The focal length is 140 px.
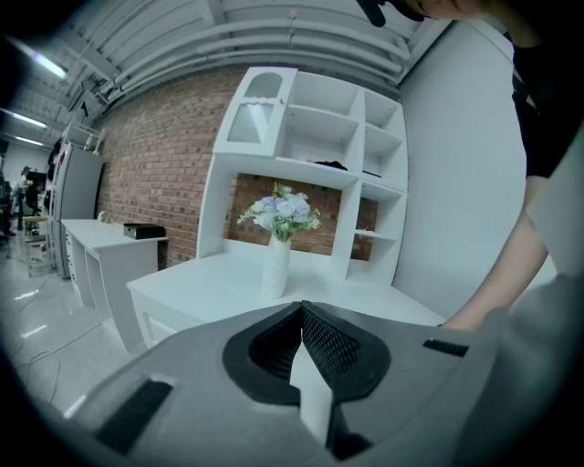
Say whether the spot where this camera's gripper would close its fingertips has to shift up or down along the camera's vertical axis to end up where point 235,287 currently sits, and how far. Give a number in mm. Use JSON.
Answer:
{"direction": "down", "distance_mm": 120}

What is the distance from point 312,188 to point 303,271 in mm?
524

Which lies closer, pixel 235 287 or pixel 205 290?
pixel 205 290

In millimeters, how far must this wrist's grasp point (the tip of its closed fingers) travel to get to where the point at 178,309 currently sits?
320

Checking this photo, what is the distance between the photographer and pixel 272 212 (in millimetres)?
331

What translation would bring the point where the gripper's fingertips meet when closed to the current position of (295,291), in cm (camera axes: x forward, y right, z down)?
(34.7, -0.7, 14.8)

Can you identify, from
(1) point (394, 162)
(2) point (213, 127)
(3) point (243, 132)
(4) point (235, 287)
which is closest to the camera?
(4) point (235, 287)

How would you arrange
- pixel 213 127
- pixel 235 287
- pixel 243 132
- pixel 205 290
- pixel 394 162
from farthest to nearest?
pixel 213 127 → pixel 394 162 → pixel 243 132 → pixel 235 287 → pixel 205 290

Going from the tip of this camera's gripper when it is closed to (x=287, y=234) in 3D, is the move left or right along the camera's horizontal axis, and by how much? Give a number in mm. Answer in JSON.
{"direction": "left", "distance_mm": 27}

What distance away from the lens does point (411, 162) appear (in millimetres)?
856

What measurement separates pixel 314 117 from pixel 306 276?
814 millimetres

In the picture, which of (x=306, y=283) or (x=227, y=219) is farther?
(x=227, y=219)

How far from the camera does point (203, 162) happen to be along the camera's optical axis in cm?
83.3

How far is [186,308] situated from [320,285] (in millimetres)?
457

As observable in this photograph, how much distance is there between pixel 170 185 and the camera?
2.725ft

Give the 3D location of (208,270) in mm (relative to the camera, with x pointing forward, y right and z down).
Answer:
(476, -336, 144)

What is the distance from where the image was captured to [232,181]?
0.85 m

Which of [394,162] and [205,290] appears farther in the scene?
[394,162]

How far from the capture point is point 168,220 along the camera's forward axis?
845 millimetres

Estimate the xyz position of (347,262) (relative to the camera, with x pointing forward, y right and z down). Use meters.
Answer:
(0.603, 0.239, 0.133)

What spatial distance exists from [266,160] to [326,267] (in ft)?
2.17

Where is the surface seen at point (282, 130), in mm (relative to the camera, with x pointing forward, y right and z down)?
(612, -65, -528)

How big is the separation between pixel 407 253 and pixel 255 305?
1067 millimetres

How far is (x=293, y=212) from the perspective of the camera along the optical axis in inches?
12.51

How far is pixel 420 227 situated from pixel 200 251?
52.56 inches

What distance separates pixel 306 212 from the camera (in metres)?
0.34

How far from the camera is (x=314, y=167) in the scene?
57.9 cm
